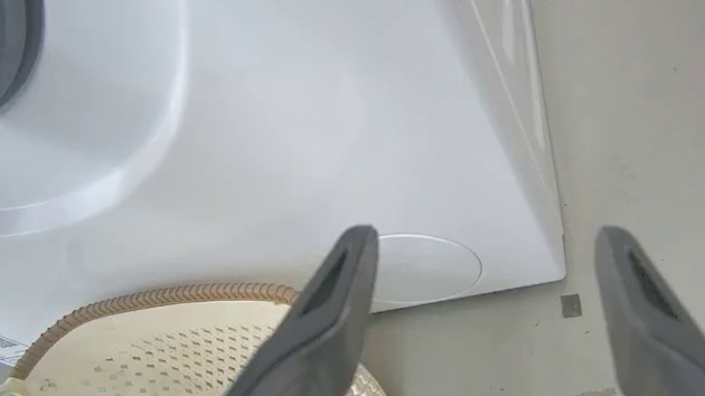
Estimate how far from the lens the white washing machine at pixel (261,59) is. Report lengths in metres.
0.270 metres.

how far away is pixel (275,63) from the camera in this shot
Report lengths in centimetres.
27.1 centimetres.

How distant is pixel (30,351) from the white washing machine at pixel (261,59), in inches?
13.9 inches.

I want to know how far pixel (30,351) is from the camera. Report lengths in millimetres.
484 millimetres.

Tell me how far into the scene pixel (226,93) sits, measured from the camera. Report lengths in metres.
0.291 metres.

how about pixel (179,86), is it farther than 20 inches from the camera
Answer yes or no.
No.

